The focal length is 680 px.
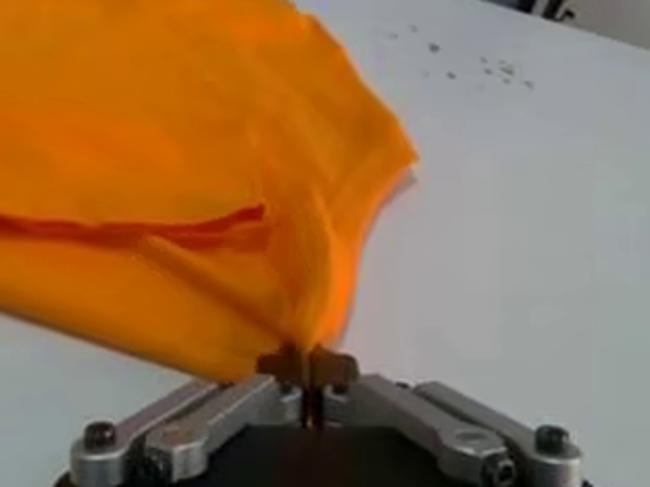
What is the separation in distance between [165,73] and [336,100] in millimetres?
87

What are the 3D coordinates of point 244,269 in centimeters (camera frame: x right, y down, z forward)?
(-3.2, 1.0, 26.6)

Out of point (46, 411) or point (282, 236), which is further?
point (282, 236)

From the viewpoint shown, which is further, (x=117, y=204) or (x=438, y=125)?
(x=438, y=125)

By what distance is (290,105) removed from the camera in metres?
0.333

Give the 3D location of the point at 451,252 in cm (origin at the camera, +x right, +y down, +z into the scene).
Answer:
(5.2, 0.3, 29.4)

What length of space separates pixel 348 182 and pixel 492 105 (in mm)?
154

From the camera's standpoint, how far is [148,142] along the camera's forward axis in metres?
0.279

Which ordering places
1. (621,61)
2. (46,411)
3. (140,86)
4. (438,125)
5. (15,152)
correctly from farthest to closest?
(621,61)
(438,125)
(140,86)
(15,152)
(46,411)

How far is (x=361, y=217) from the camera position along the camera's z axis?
0.286 meters

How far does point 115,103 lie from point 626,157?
11.64 inches

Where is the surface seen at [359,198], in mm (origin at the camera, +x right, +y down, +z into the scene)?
(14, -19, 294)

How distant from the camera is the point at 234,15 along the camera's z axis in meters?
0.374

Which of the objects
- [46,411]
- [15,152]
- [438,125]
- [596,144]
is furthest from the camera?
[596,144]

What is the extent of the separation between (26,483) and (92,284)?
87 millimetres

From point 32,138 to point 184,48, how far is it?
4.32 inches

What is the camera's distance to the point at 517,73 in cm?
46.0

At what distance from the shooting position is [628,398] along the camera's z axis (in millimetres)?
261

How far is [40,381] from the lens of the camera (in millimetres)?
227

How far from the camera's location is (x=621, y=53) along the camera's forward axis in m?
0.552

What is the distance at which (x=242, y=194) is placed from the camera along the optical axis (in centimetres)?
27.9

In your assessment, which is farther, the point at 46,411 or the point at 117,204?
the point at 117,204

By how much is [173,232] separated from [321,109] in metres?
0.121
